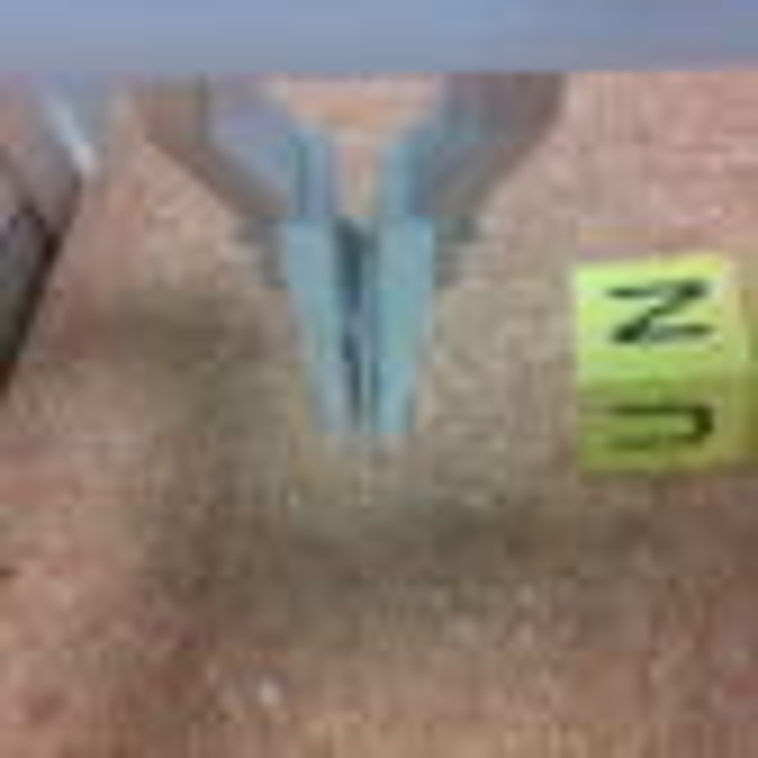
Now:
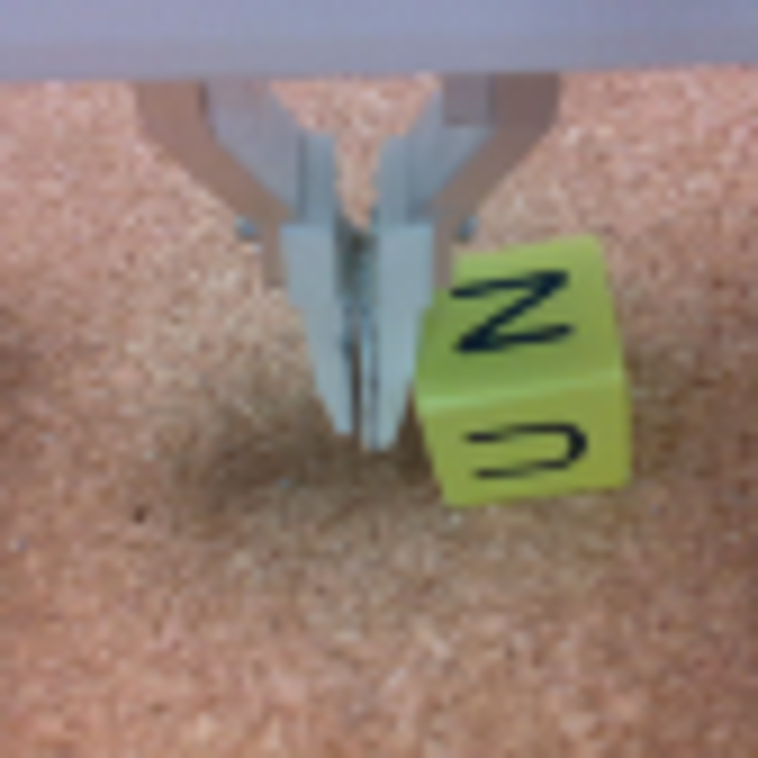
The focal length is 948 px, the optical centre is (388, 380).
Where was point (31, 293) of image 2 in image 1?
[249, 287]
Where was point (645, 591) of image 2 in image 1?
out of view
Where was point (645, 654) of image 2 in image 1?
out of view
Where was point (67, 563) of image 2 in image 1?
[319, 506]
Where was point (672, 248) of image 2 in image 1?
out of view
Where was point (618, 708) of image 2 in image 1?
out of view
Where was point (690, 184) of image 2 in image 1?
out of view
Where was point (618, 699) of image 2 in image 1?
out of view
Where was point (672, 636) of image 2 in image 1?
out of view
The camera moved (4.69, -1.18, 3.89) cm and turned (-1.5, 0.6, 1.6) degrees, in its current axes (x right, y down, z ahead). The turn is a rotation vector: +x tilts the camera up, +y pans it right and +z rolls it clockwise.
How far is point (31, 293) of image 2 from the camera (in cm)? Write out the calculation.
In image 1: (249, 287)
Lens distortion: small
Corrected for the turn = (249, 287) rotated by (1.5, -0.6, -1.6) degrees = (236, 266)
Disparity in x = 236 - 31 = 205 px
Pixels from centre = 236 - 388 = -152 px
Depth = (focal length * move right - pixels from centre * move ahead) / disparity = (948 * 4.69 - (-152) * 3.89) / 205 = (4446.12 - (-591.28)) / 205 = 5037.4 / 205 = 24.6 cm
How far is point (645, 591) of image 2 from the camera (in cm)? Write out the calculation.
In image 1: out of view, so can't triangulate
Depth by eye: about 16.5 cm
